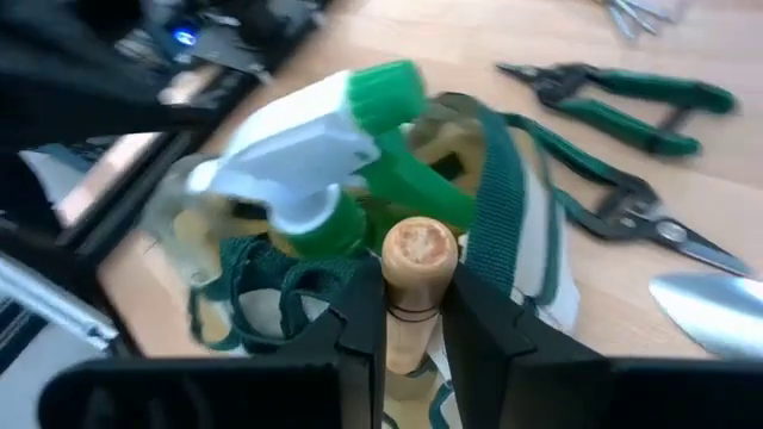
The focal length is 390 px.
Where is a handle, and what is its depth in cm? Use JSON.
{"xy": [661, 142], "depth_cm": 23.8}
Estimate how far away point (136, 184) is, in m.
0.46
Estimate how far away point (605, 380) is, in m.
0.04
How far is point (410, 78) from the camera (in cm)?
11.1
